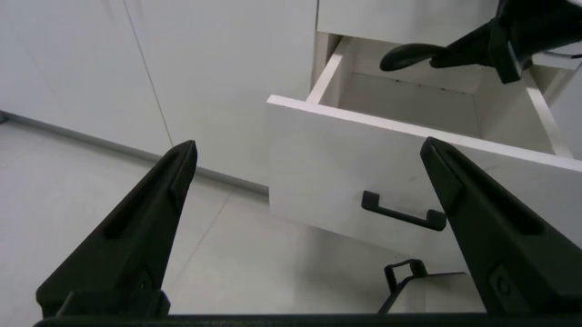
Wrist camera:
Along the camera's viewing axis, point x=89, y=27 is 644 mm out.
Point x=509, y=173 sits 290 mm from the camera.
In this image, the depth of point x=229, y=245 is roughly 772 mm.
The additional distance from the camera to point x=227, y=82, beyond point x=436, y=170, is 491 mm.
